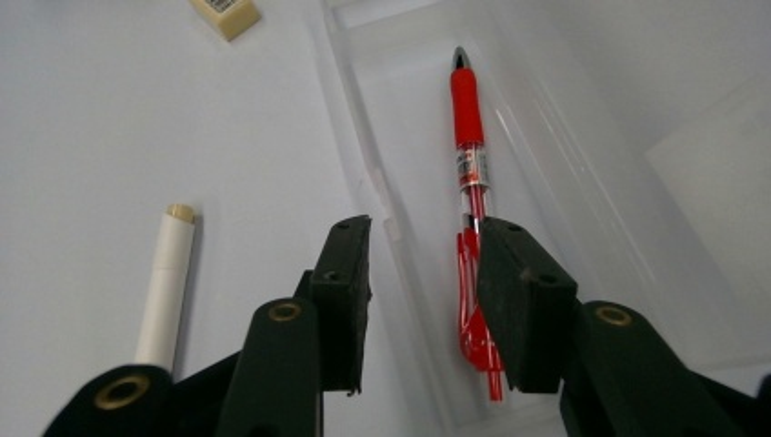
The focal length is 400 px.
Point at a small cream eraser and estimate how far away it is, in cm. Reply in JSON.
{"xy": [233, 22], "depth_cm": 20.3}
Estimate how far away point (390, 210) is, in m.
0.161
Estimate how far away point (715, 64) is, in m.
0.171
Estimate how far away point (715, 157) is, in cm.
10.4
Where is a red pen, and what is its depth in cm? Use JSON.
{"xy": [477, 346], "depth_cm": 13.0}
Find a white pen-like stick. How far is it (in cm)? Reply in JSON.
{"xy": [157, 346], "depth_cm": 14.2}
